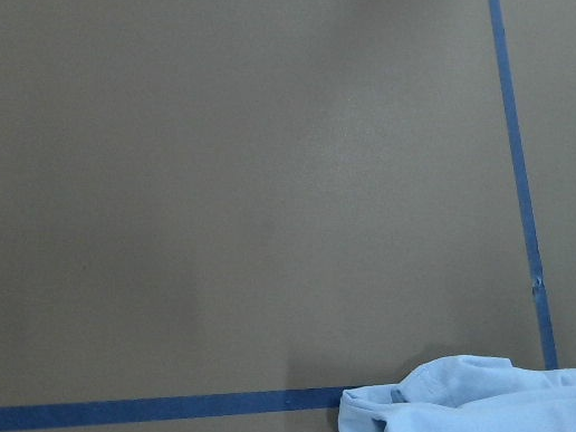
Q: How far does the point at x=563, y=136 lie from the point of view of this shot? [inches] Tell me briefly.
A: Seen from the camera, the point at x=563, y=136 lies at a depth of 14.4 in.
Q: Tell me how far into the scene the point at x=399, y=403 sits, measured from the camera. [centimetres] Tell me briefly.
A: The point at x=399, y=403 is at a depth of 26.5 cm.
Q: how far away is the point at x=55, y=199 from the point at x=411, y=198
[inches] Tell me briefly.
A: The real-world distance between the point at x=411, y=198 and the point at x=55, y=199 is approximately 7.8 in.
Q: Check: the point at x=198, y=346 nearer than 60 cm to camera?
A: yes
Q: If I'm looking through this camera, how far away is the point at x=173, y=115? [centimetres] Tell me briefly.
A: Along the camera's viewing axis, the point at x=173, y=115 is 28.5 cm out.
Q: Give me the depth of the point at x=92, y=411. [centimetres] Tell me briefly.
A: The camera is separated from the point at x=92, y=411 by 23.3 cm.
